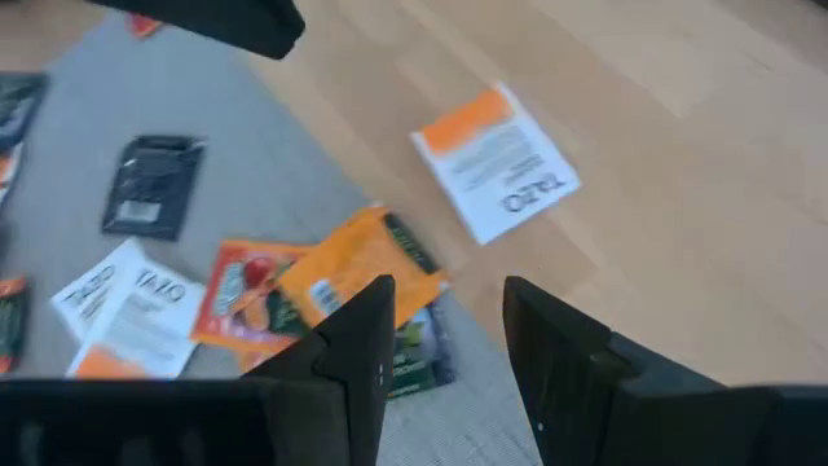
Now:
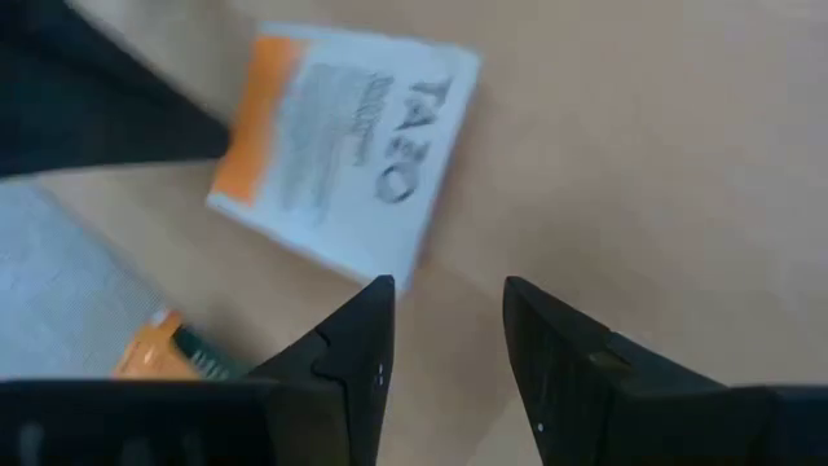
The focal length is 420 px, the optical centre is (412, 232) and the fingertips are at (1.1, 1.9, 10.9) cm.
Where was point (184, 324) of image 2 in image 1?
[388, 212]
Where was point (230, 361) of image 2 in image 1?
[420, 243]
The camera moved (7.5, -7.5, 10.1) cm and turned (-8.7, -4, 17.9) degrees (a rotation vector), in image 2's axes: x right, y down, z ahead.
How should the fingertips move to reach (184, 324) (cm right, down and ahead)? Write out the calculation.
Match in image 1: (388, 212)
Lens distortion: small
Corrected for the turn = (388, 212) rotated by (8.7, 4, -17.9) degrees = (402, 152)
Parallax in x = 402 - 184 = 218 px
Pixels from centre = 402 - 412 = -10 px
Depth = (focal length · move right - pixels from centre · move ahead) / parallax = (420 · 7.5 - (-10) · 10.1) / 218 = (3150 - (-101)) / 218 = 3251 / 218 = 14.9 cm
Right of the camera = (x - centre x) · depth / focal length = (184 - 412) · 14.9 / 420 = -8.1 cm
Down from the camera = (y - centre y) · depth / focal length = (324 - 232) · 14.9 / 420 = 3.3 cm
Offset = (right, down, depth) - fingertips = (-8.1, 3.3, 14.9) - (1.1, 1.9, 10.9) = (-9.2, 1.4, 4.0) cm
Between the fingers? no
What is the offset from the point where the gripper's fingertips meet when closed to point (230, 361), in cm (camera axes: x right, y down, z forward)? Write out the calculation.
Match in image 1: (420, 243)
Lens distortion: small
Corrected for the turn = (420, 243) rotated by (8.7, 4, -17.9) degrees = (442, 172)
Parallax in x = 442 - 230 = 212 px
Pixels from centre = 442 - 412 = 30 px
Depth = (focal length · move right - pixels from centre · move ahead) / parallax = (420 · 7.5 - 30 · 10.1) / 212 = (3150 - 303) / 212 = 2847 / 212 = 13.4 cm
Right of the camera = (x - centre x) · depth / focal length = (230 - 412) · 13.4 / 420 = -5.8 cm
Down from the camera = (y - centre y) · depth / focal length = (361 - 232) · 13.4 / 420 = 4.1 cm
Offset = (right, down, depth) - fingertips = (-5.8, 4.1, 13.4) - (1.1, 1.9, 10.9) = (-6.9, 2.2, 2.5) cm
Between the fingers? no
